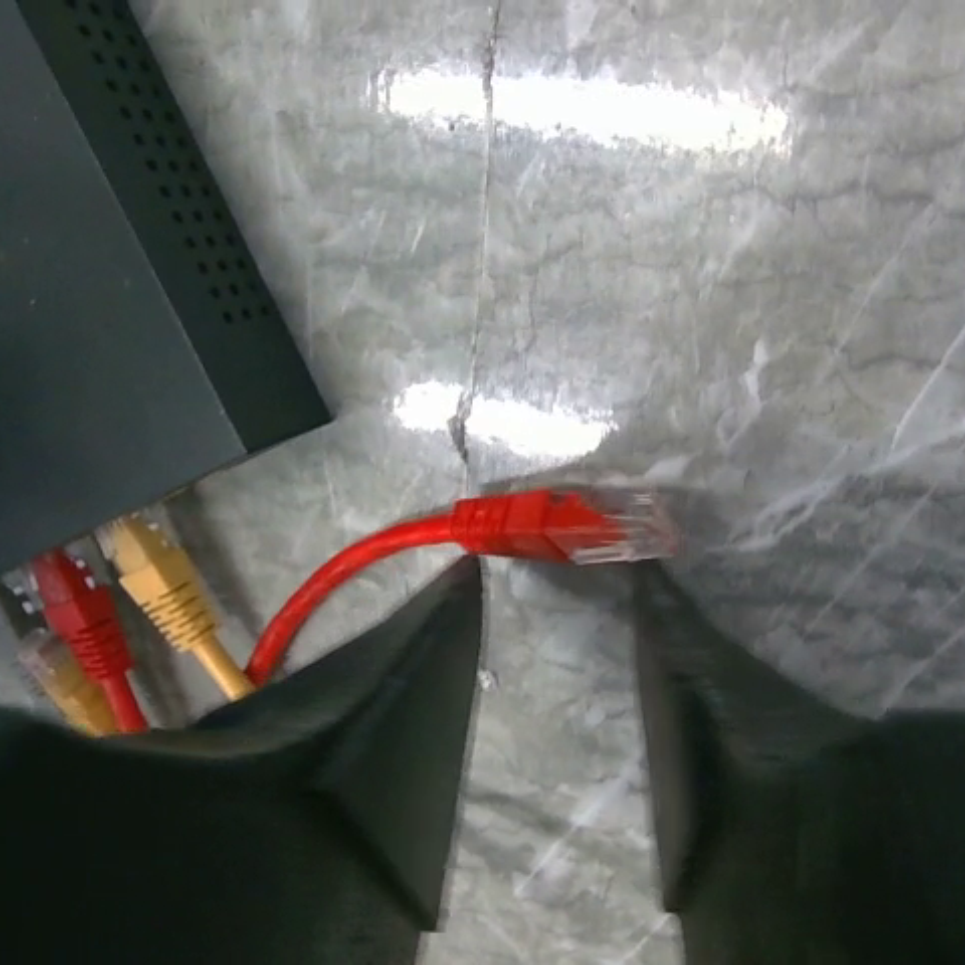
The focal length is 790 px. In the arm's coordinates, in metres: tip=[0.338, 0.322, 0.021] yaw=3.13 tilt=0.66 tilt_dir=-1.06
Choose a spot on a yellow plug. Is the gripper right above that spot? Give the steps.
Yellow plug: at (155, 571)
Where the gripper would land: (570, 562)
Offset right in the image ≈ -0.093 m
Offset up in the image ≈ -0.010 m
Image right, in the arm's axes = (cos(yaw), sin(yaw)) = (cos(3.13), sin(3.13)) = (-1.000, 0.012)
Image up, in the arm's axes = (-sin(yaw), cos(yaw)) = (-0.012, -1.000)
Move = offset right · image right + offset up · image up = -0.093 · (-1.000, 0.012) + (-0.010) · (-0.012, -1.000) = (0.093, 0.009) m
Target = tip + move = (0.338, 0.322) + (0.093, 0.009) = (0.431, 0.331) m
Distance to move = √(0.093² + 0.009²) = 0.093 m
Lined up (within 0.02 m)? 0.093 ≥ 0.02, so no
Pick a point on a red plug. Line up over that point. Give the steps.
Red plug: at (79, 608)
Where the gripper would land: (570, 562)
Offset right in the image ≈ -0.120 m
Offset up in the image ≈ -0.023 m
Image right, in the arm's axes = (cos(yaw), sin(yaw)) = (cos(3.13), sin(3.13)) = (-1.000, 0.012)
Image up, in the arm's axes = (-sin(yaw), cos(yaw)) = (-0.012, -1.000)
Move = offset right · image right + offset up · image up = -0.120 · (-1.000, 0.012) + (-0.023) · (-0.012, -1.000) = (0.120, 0.022) m
Target = tip + move = (0.338, 0.322) + (0.120, 0.022) = (0.458, 0.344) m
Distance to move = √(0.120² + 0.022²) = 0.122 m
Lined up already (within 0.02 m)? 0.122 ≥ 0.02, so no
